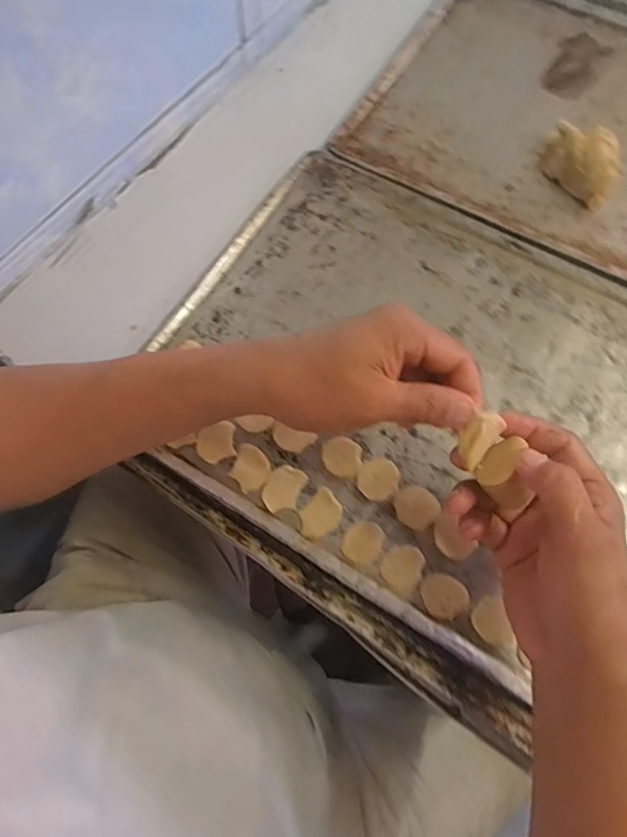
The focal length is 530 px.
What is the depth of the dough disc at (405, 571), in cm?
38.0
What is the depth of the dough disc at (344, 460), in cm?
41.0
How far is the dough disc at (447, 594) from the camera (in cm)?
37.3
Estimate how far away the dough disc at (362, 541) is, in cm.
38.7
